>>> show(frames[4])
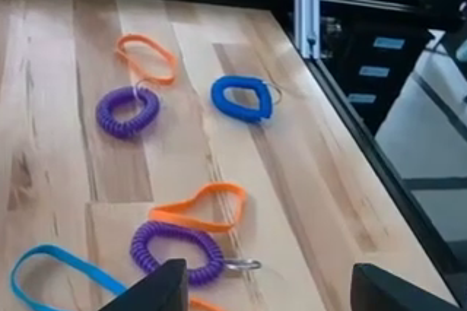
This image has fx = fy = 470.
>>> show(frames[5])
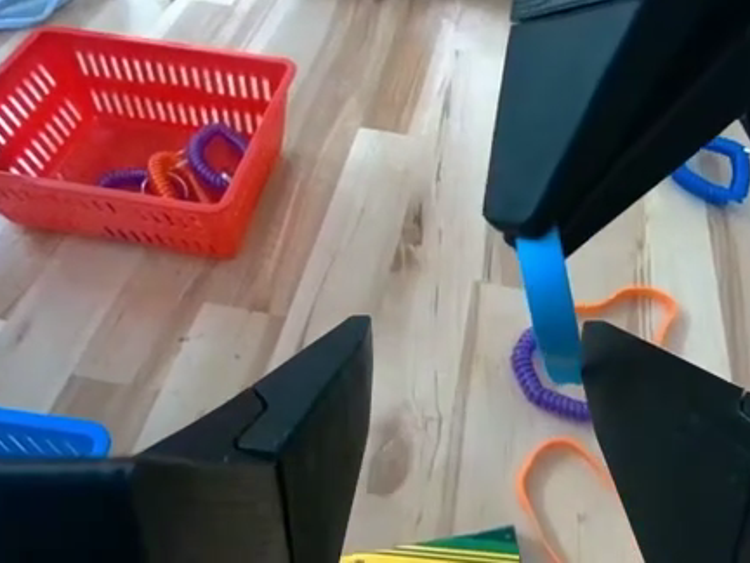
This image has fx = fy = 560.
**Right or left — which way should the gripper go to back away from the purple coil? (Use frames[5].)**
left

